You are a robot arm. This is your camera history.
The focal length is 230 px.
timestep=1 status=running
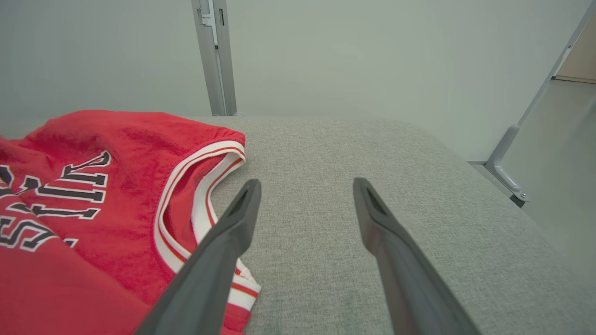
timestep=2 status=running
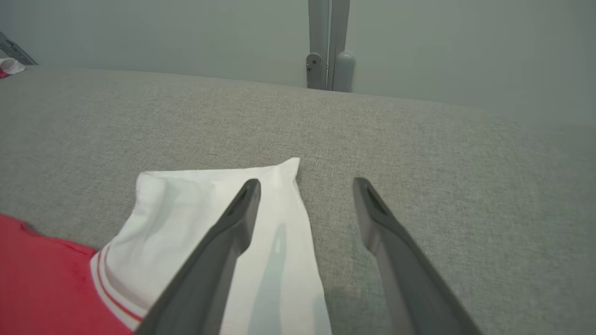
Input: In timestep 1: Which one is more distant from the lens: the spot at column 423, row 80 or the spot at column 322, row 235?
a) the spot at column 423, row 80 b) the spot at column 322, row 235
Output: a
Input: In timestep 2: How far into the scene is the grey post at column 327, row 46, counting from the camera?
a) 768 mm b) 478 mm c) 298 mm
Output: b
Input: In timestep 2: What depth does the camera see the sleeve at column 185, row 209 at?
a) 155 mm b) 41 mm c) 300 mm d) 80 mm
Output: a
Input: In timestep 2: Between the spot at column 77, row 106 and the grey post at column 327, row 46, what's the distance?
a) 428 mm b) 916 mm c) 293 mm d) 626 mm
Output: a
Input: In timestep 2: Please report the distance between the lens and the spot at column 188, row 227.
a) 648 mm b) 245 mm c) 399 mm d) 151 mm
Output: d
